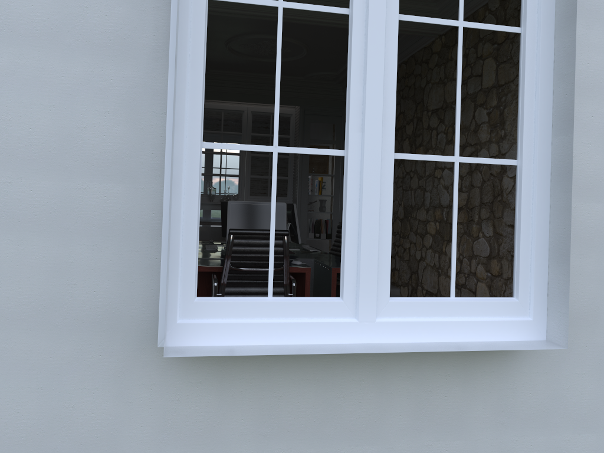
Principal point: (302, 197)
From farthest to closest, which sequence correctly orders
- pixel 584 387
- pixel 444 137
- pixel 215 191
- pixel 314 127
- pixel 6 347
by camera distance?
pixel 314 127
pixel 215 191
pixel 444 137
pixel 584 387
pixel 6 347

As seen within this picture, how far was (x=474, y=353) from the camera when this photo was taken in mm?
2207

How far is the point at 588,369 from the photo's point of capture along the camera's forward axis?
2312mm

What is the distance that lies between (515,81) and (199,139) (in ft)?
8.37

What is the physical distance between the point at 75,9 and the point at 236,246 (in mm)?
2014

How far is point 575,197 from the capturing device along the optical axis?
90.8 inches

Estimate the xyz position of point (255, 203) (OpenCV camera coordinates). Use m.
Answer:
(-0.38, 0.05, 4.28)

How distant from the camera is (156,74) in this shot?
1.97m

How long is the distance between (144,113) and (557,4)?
67.2 inches

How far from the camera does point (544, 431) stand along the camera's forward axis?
2.27 metres

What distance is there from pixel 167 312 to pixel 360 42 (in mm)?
1230

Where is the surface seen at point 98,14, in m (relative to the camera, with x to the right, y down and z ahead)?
(-0.75, -0.68, 1.93)

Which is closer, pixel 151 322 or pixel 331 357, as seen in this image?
pixel 151 322

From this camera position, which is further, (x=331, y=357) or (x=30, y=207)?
(x=331, y=357)

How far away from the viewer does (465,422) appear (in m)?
2.20

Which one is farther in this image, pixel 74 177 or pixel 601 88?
pixel 601 88

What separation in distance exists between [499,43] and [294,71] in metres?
3.65

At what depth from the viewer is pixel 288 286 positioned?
375 cm

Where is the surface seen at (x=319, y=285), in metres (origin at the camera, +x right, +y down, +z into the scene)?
(0.15, 0.74, 4.38)

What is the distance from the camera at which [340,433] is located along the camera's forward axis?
6.86ft

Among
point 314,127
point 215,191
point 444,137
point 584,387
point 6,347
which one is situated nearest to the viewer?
point 6,347

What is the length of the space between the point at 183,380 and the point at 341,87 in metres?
6.24

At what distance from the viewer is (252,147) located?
1.94m
